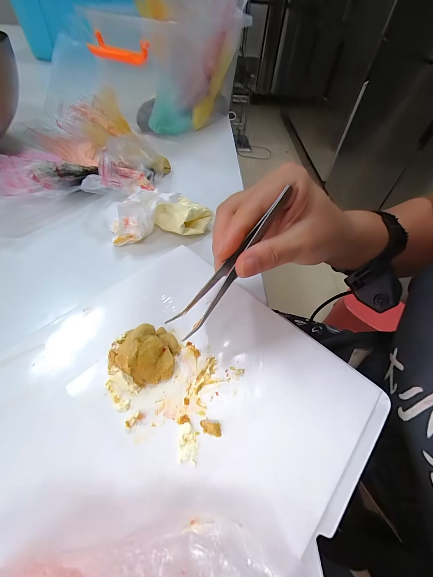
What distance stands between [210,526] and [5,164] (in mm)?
405

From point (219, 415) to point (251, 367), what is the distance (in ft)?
0.13

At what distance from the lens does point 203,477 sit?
144mm

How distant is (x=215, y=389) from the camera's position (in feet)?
0.58

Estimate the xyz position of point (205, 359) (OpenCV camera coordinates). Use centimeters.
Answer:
(-0.8, 5.2, 18.9)

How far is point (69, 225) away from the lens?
1.016 feet

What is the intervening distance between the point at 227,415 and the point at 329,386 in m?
0.08

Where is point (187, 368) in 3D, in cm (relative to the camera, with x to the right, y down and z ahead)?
(-2.1, 5.8, 18.4)

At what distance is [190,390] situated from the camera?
0.573 ft

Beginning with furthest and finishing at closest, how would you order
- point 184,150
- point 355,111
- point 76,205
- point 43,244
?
point 355,111, point 184,150, point 76,205, point 43,244

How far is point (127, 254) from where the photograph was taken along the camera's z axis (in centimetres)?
28.0

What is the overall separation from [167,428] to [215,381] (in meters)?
0.04

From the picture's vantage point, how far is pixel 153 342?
0.568ft

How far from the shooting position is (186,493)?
138 millimetres

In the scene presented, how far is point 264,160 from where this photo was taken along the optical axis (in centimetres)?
240.7

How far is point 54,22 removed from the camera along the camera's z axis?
30.29 inches

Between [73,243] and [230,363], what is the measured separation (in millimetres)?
230

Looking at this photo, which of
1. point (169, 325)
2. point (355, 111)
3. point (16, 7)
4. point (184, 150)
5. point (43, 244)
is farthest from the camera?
point (355, 111)

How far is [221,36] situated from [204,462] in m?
0.59

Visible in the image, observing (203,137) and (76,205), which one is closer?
(76,205)

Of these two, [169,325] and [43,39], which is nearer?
[169,325]

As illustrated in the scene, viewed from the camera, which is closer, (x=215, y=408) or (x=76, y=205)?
(x=215, y=408)

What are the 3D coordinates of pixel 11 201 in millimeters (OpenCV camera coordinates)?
(-226, -97, 283)
